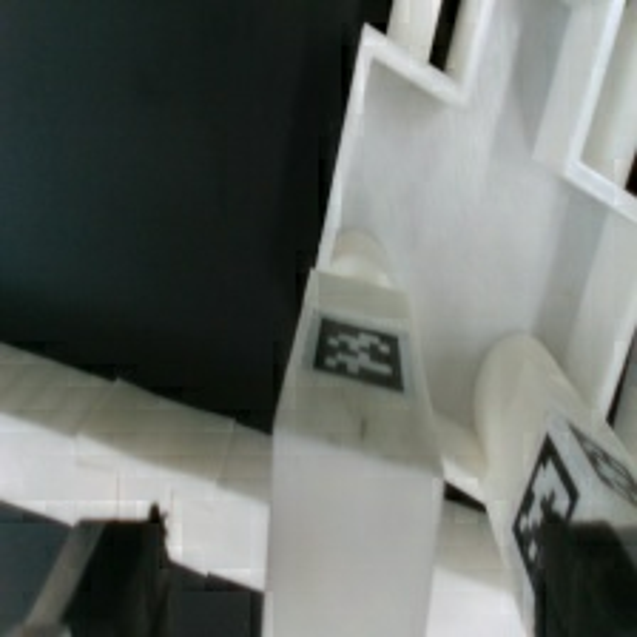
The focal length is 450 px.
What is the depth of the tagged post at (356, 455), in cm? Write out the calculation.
Real size ~ 2.8 cm
Edge pixels: (273, 450), (440, 460)
Apparent size = sqrt((440 - 273)**2 + (460 - 450)**2) = 167 px
Distance from the camera = focal length * real size / apparent size = 450 * 2.8 / 167 = 7.5 cm
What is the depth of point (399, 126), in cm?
16.4
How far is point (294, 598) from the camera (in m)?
0.079
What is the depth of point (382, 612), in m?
0.078
